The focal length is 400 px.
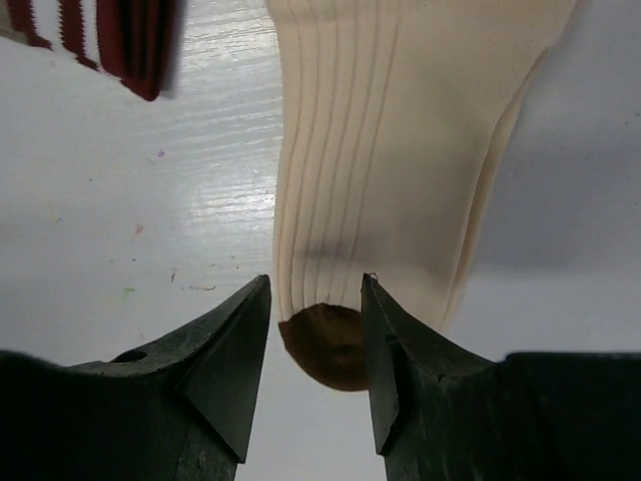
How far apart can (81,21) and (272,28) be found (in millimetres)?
72

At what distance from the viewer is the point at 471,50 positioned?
0.13 metres

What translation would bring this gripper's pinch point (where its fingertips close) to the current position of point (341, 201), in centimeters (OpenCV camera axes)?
(1.0, -3.3, 1.0)

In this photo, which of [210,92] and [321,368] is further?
[321,368]

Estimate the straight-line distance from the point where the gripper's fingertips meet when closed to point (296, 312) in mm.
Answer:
32

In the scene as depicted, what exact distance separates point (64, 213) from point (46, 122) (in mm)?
44

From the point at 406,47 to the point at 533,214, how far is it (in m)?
0.08

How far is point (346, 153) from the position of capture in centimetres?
15.1

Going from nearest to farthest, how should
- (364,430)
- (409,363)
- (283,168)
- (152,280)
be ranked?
(409,363) → (283,168) → (152,280) → (364,430)

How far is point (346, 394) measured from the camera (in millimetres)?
210

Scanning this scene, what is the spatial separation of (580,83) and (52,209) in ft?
0.76

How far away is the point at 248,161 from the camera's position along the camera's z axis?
0.16 metres

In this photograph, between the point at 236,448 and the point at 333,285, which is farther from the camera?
the point at 333,285

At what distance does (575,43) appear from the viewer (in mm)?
125

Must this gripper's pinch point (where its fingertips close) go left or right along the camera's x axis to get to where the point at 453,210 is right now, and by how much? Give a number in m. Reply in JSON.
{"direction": "right", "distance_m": 0.054}

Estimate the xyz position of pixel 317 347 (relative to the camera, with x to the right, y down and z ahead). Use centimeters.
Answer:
(-0.5, 4.9, 17.7)

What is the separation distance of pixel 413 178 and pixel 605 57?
0.07m

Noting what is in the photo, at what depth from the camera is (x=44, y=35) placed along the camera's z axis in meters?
0.15

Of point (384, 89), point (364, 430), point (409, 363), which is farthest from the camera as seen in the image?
point (364, 430)

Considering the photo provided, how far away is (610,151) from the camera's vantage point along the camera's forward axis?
13.7cm

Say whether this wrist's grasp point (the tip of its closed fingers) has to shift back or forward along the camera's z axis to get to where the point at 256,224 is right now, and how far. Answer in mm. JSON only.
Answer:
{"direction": "forward", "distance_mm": 26}

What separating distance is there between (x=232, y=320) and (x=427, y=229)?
0.298 ft

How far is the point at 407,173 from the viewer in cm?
15.1

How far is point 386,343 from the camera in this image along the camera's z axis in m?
0.09

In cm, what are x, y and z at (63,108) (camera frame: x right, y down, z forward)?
(-11.4, -5.6, 16.7)

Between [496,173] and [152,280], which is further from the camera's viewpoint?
[152,280]

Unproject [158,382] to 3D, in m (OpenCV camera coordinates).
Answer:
(-0.024, 0.021, 0.056)
